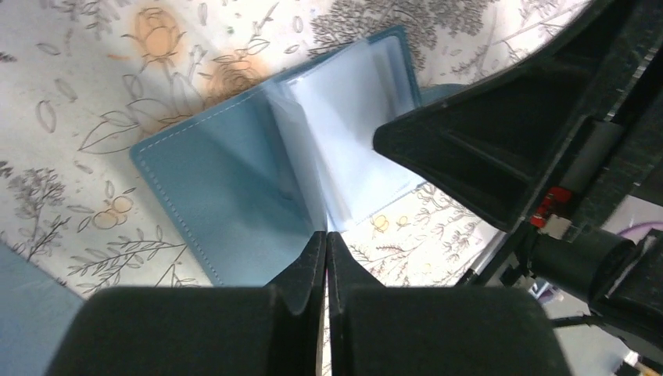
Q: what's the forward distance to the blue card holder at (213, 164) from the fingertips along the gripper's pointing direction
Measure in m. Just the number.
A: 0.037
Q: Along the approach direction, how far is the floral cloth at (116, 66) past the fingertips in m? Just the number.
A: 0.049
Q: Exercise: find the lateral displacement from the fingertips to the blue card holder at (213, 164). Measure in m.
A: 0.058 to the left
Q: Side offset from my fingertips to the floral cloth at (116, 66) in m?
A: 0.090 to the left
